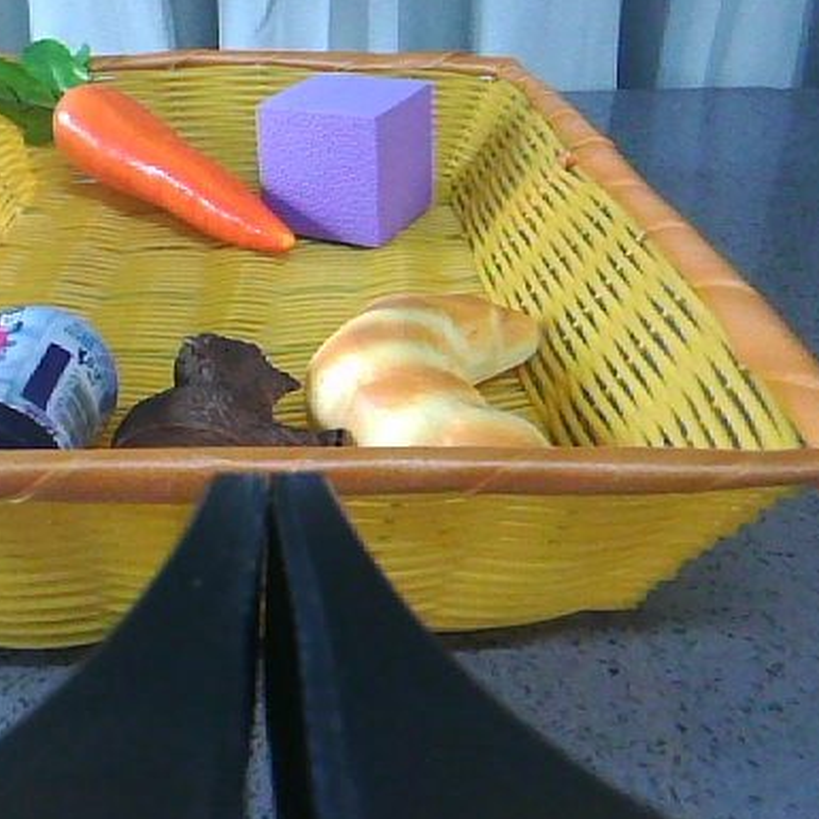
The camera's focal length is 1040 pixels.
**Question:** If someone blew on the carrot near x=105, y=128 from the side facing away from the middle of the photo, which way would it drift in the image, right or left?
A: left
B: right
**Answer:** B: right

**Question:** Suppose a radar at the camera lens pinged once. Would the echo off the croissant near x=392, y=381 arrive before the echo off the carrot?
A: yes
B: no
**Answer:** A: yes

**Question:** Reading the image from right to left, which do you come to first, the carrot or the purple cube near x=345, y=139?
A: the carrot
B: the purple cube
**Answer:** B: the purple cube

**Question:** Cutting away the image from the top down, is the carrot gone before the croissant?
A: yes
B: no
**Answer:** A: yes

